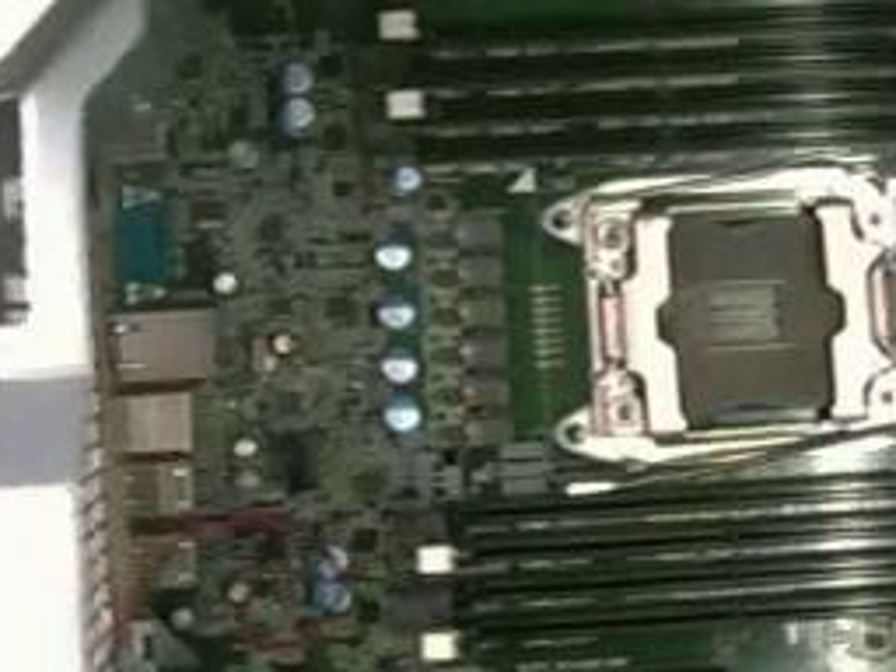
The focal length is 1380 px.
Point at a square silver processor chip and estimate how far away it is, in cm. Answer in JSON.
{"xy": [743, 306], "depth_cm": 36.2}
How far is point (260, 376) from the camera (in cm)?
36.1
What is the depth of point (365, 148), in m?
0.363
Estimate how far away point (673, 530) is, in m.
0.361
